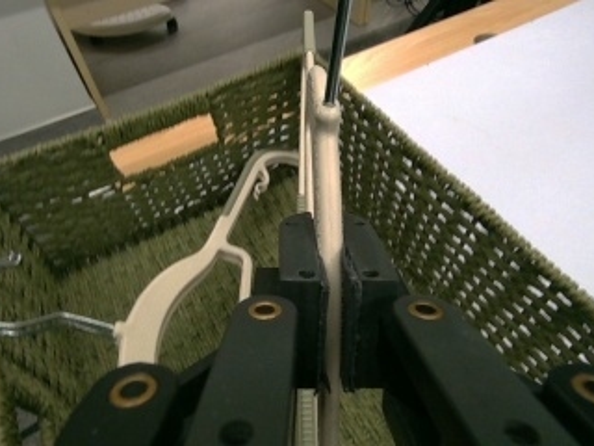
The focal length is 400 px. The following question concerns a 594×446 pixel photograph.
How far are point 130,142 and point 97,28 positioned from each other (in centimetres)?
164.2

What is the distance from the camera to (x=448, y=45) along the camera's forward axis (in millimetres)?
581

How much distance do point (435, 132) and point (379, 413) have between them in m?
0.296

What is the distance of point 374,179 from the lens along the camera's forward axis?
0.309m

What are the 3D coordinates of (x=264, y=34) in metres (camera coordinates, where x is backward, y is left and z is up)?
(-1.728, 0.142, 0.814)

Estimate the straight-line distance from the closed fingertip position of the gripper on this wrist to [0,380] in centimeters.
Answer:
16.1

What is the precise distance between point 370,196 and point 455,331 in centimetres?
26.4

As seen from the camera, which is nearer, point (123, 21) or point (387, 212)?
point (387, 212)

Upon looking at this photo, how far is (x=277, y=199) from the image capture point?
0.376m

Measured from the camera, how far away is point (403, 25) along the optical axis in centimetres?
172.8

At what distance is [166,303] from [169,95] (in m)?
1.420

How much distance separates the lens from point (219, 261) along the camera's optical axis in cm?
33.7

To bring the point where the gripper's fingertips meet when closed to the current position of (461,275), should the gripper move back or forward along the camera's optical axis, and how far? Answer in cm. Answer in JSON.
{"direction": "forward", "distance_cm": 15.2}

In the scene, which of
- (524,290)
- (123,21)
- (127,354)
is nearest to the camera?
(127,354)

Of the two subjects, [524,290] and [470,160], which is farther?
[470,160]

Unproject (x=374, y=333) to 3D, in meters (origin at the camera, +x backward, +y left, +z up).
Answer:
(-0.079, -0.015, -0.022)

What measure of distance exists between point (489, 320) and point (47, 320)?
25.7cm

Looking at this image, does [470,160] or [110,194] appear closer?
[110,194]

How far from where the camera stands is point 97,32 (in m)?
1.595

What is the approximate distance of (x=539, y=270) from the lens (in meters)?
0.205

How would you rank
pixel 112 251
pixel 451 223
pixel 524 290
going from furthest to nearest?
pixel 112 251 > pixel 451 223 > pixel 524 290

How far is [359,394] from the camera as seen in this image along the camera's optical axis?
0.909 feet

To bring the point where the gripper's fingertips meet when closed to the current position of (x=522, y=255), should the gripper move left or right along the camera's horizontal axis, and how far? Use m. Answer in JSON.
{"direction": "right", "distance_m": 0.111}

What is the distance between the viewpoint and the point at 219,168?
35.1 cm

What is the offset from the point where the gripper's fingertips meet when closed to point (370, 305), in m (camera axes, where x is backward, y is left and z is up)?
(0.036, -0.009, -0.008)

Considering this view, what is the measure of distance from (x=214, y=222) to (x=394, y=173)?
0.541 ft

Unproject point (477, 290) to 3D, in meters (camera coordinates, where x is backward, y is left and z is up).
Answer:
(-0.257, -0.114, -0.043)
